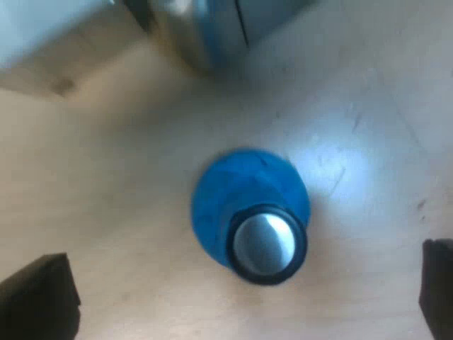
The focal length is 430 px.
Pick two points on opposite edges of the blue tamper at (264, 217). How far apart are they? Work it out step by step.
Real size: about 4.8 cm
Opposite edges: (191, 212), (308, 220)
Size in pixels = sqrt((308 - 191)^2 + (220 - 212)^2) = 117 px
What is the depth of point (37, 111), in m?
0.18
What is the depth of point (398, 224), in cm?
18.9
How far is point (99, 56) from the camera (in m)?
0.17
